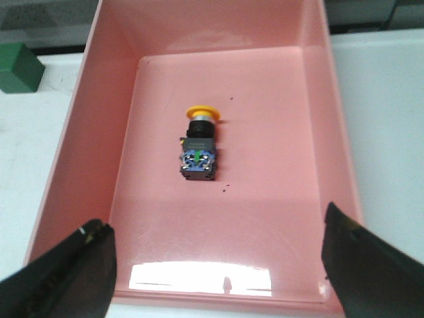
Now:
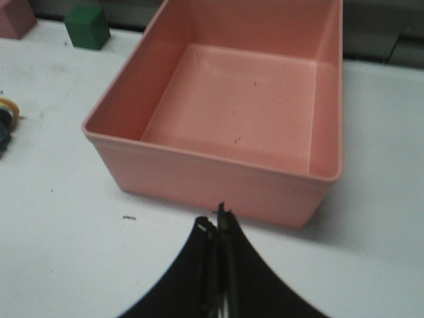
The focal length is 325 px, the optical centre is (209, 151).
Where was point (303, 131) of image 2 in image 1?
[300, 157]
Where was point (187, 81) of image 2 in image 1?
[149, 113]
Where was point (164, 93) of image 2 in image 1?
[125, 138]
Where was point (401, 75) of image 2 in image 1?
[406, 42]
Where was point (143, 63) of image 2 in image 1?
[84, 134]
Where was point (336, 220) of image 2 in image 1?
hidden
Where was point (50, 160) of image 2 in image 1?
[15, 268]
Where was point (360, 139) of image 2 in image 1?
[371, 152]
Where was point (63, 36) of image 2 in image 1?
out of view
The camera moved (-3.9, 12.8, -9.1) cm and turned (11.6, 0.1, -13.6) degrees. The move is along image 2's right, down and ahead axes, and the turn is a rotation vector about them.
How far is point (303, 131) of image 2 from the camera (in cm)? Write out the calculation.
Same point in image 1: (300, 157)
Lens distortion: small
With the camera's turn undone = (300, 157) rotated by (-11.6, -0.1, 13.6) degrees = (290, 246)
Parallax in y = 246 − 131 = 115 px
Pixels from centre = 246 − 151 = 95 px
Depth = (focal length × move down − pixels from centre × move ahead) ÷ parallax = (325 × 12.8 − 95 × (-9.1)) ÷ 115 = (4160 − (-864.5)) ÷ 115 = 5024.5 ÷ 115 = 43.7 cm
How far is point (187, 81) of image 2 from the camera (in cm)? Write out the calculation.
Same point in image 1: (149, 113)
Lens distortion: small
With the camera's turn undone = (149, 113) rotated by (-11.6, -0.1, 13.6) degrees = (152, 165)
Parallax in y = 165 − 81 = 84 px
Pixels from centre = 165 − 151 = 14 px
Depth = (focal length × move down − pixels from centre × move ahead) ÷ parallax = (325 × 12.8 − 14 × (-9.1)) ÷ 84 = (4160 − (-127.4)) ÷ 84 = 4287.4 ÷ 84 = 51.0 cm
